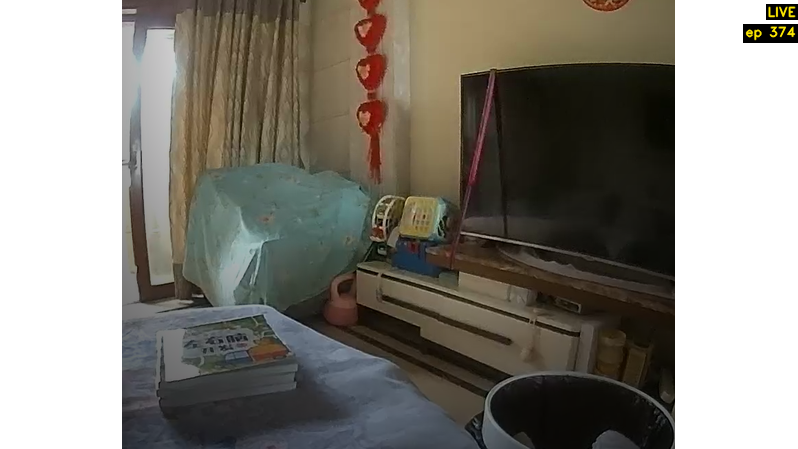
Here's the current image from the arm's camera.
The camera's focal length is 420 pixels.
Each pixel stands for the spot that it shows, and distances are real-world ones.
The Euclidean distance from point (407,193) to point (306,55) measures 1.31 m.
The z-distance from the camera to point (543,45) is 1.54 m.
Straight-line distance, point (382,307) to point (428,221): 0.42 m.
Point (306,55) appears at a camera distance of 2.72 m.
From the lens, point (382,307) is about 1.81 m away.
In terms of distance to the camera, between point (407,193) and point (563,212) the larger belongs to point (407,193).
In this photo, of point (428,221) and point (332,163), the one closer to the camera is point (428,221).
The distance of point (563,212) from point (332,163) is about 1.57 m.
